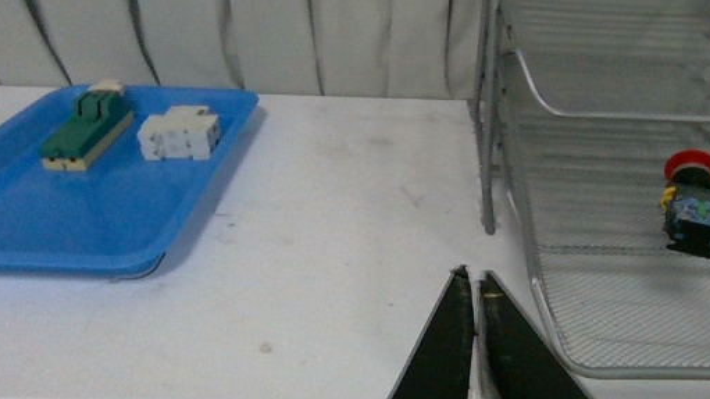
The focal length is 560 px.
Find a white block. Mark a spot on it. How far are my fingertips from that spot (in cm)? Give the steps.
Where the fingertips would meet: pixel (463, 270), depth ≈ 10.2 cm
White block: pixel (179, 132), depth ≈ 58.2 cm
Forward = object depth − fingertip depth = 58.2 − 10.2 = 48.0 cm
Right of the fingertips ≈ -25.7 cm
Down from the fingertips ≈ -4.3 cm
Distance = √(forward² + right² + down²) = √(48.0² + (-25.7)² + (-4.3)²) = 54.6 cm
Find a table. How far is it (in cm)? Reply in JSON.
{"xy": [346, 271], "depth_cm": 46.7}
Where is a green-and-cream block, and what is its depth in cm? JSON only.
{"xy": [88, 127], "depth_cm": 60.8}
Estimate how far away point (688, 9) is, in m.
0.66
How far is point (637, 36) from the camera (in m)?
0.68
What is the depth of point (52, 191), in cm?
55.3
